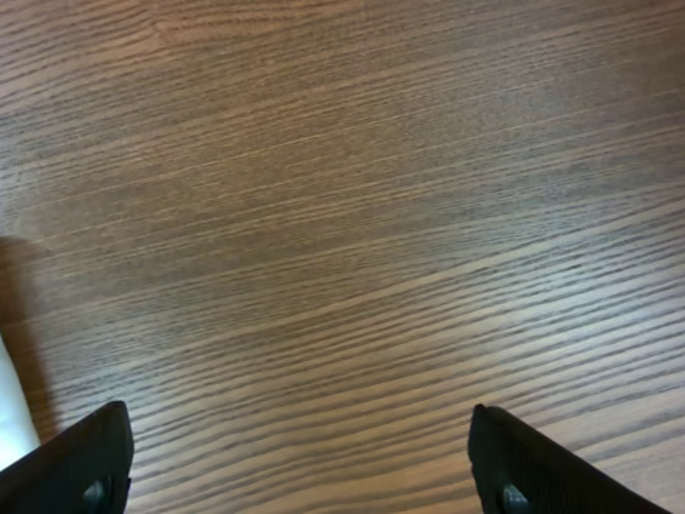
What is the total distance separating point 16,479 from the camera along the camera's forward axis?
59mm

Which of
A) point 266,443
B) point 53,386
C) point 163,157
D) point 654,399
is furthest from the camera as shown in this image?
point 654,399

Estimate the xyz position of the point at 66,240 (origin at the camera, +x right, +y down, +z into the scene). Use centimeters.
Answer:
(-11.8, -0.7, 19.0)

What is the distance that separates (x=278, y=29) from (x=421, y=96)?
0.209 ft

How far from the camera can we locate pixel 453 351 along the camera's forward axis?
0.772 ft

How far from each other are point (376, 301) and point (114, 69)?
0.486 ft

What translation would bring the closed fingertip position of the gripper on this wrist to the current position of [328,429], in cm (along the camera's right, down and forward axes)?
(-0.1, 5.4, 14.4)

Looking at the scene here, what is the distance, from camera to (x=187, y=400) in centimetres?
22.2

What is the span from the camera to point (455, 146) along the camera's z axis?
20.4 centimetres

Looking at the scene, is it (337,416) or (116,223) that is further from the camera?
(337,416)

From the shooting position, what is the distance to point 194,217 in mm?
196

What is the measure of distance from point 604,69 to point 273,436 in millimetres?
228

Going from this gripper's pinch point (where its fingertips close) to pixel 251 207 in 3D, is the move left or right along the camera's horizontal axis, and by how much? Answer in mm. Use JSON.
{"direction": "left", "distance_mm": 33}

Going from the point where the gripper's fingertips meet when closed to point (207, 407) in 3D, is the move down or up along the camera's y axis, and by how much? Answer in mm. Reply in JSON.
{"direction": "down", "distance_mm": 40}

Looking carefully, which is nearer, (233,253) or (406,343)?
(233,253)

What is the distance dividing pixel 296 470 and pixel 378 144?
6.76 inches

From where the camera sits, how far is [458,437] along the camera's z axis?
25.2 cm

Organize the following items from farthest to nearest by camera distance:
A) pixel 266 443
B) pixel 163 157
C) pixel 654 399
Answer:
1. pixel 654 399
2. pixel 266 443
3. pixel 163 157

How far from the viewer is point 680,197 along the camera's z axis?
0.23 meters

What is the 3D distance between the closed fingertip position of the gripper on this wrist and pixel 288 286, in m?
0.12

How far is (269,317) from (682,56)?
213mm

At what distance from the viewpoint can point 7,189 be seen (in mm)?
180

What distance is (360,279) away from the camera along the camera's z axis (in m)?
0.22

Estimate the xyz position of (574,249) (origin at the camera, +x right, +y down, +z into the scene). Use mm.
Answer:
(110, -4, 227)

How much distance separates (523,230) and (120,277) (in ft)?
0.60

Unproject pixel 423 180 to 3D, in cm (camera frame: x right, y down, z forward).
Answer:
(3.5, -3.3, 20.6)

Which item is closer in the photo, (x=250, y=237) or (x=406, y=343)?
(x=250, y=237)
